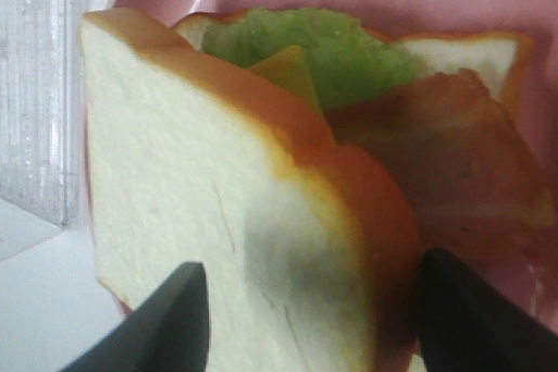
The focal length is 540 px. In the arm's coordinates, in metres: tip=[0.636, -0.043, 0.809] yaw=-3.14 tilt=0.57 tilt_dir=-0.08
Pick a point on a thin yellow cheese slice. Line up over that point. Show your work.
Thin yellow cheese slice: pixel (287, 77)
Spot straight below the gripper: (304, 295)
Offset right in the image ≈ -0.027 m
Offset up in the image ≈ 0.041 m
Image right, in the arm's axes = (cos(yaw), sin(yaw)) = (cos(-3.14), sin(-3.14)) = (-1.000, -0.002)
Image up, in the arm's axes = (-sin(yaw), cos(yaw)) = (0.002, -1.000)
Move = offset right × image right + offset up × image up = -0.027 × (-1.000, -0.002) + 0.041 × (0.002, -1.000) = (0.027, -0.041) m
Target = tip + move = (0.636, -0.043) + (0.027, -0.041) = (0.663, -0.084) m
Distance to move = √(0.027² + (-0.041)²) = 0.049 m
Lined up before moving (within 0.02 m)? 0.049 ≥ 0.02, so no
